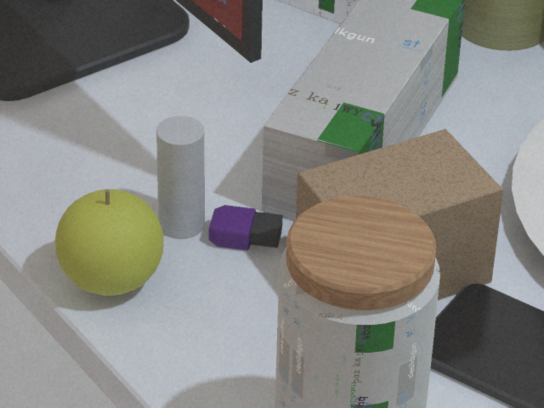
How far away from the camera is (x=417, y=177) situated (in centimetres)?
111.2

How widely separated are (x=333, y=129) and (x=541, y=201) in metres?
0.145

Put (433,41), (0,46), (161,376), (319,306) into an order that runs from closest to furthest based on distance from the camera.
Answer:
(319,306) → (161,376) → (433,41) → (0,46)

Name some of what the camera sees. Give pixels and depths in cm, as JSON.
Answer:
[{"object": "box", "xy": [362, 91], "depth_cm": 118.7}, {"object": "cylinder", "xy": [181, 176], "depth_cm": 114.7}]

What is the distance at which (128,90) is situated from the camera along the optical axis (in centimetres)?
130.1

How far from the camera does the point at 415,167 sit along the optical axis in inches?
44.06

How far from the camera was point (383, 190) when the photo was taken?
1102 mm

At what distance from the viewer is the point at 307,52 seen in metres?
1.342

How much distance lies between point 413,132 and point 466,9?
0.141 meters

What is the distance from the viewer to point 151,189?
1.216 m

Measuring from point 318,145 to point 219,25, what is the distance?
3.76 inches

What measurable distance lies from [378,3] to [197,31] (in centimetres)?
15.8

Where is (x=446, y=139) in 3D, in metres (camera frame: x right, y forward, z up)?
(0.107, 1.141, 0.039)

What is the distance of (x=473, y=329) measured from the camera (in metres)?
1.108

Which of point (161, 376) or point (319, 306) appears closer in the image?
point (319, 306)

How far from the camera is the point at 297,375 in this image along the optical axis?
3.196ft

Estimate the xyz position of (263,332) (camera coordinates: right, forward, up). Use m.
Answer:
(-0.005, 1.114, -0.077)

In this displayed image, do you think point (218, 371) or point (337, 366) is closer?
point (337, 366)
